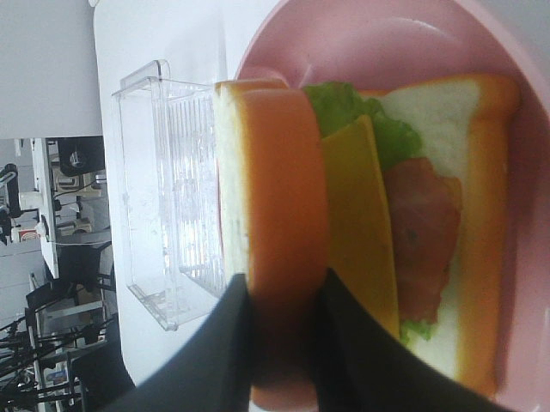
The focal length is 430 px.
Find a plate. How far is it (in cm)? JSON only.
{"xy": [384, 43], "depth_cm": 16.7}
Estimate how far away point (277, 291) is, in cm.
9.7
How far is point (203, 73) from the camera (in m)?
0.341
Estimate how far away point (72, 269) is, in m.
2.619
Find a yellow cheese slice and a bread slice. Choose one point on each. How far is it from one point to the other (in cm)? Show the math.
Yellow cheese slice: pixel (362, 249), depth ≈ 13.7 cm
Bread slice: pixel (461, 113), depth ≈ 12.6 cm
Offset across the image ≈ 4.9 cm
Depth offset = 13.7 - 12.6 = 1.1 cm
Distance = sqrt(offset across the image^2 + depth offset^2) = sqrt(4.9^2 + 1.1^2) = 5.0 cm
